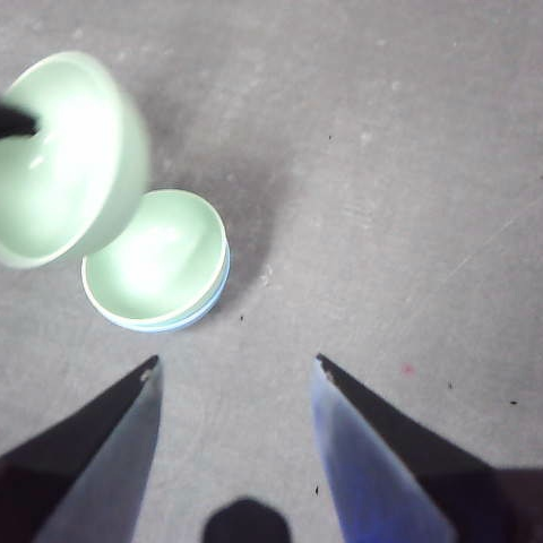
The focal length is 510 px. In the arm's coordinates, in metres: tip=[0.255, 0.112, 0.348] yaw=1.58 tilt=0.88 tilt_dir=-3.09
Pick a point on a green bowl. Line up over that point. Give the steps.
Green bowl: at (57, 192)
Spot straight below the gripper: (254, 497)
Error right in the picture ≈ -0.152 m
Error up in the picture ≈ 0.207 m
Picture right, in the arm's axes = (cos(yaw), sin(yaw)) = (cos(1.58), sin(1.58)) = (-0.009, 1.000)
Picture up, in the arm's axes = (-sin(yaw), cos(yaw)) = (-1.000, -0.009)
Move = error right × picture right + error up × picture up = -0.152 × (-0.009, 1.000) + 0.207 × (-1.000, -0.009) = (-0.206, -0.154) m
Target = tip + move = (0.255, 0.112) + (-0.206, -0.154) = (0.049, -0.042) m
Length of the move = √((-0.206)² + (-0.154)²) = 0.257 m
Lined up already (within 0.02 m)? 0.257 ≥ 0.02, so no
